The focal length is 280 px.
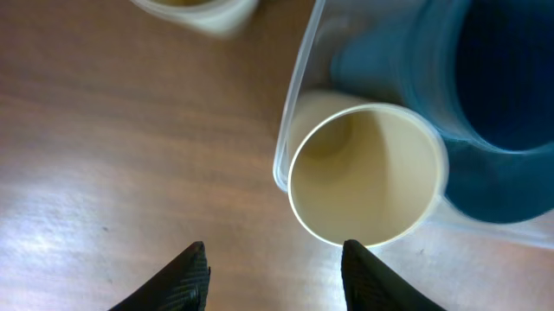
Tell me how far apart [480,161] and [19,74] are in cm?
51.3

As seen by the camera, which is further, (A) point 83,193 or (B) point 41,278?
(B) point 41,278

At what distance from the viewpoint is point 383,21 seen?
293 mm

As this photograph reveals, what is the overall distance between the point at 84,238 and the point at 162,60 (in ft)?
0.798

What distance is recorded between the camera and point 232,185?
34.2cm

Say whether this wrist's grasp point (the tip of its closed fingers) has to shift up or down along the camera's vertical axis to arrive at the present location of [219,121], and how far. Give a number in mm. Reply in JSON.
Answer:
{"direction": "up", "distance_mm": 73}

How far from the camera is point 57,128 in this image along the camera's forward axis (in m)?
0.309

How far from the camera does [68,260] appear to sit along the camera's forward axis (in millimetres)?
358

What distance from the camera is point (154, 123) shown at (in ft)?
1.031

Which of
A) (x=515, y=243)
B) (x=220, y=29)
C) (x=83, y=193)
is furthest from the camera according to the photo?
(x=515, y=243)

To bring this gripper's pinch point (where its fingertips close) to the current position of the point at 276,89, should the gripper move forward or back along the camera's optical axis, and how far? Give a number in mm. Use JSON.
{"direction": "forward", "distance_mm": 217}

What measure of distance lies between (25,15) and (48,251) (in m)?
0.275

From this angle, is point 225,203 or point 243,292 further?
point 243,292

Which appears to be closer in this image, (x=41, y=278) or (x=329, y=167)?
(x=329, y=167)

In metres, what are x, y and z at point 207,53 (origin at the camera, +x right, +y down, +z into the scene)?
(-0.074, -0.109, 0.297)

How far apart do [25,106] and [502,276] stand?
2.150 feet

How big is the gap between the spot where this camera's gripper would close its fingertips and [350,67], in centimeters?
24.1

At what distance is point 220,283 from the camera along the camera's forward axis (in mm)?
382

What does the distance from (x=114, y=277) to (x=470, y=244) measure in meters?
0.488

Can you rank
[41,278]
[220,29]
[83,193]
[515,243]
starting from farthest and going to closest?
[515,243] → [41,278] → [83,193] → [220,29]

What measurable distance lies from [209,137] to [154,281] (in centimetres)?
26.5

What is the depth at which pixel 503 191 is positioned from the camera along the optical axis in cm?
29.9

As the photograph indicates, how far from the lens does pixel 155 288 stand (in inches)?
2.51

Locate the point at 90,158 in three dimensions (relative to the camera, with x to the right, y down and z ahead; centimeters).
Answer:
(-21.6, 0.3, 32.1)

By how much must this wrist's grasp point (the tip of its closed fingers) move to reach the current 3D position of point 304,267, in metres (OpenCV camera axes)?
(0.037, 0.118, 0.288)

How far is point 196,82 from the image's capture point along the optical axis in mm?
305

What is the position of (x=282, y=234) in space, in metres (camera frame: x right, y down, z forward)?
(0.006, 0.102, 0.366)
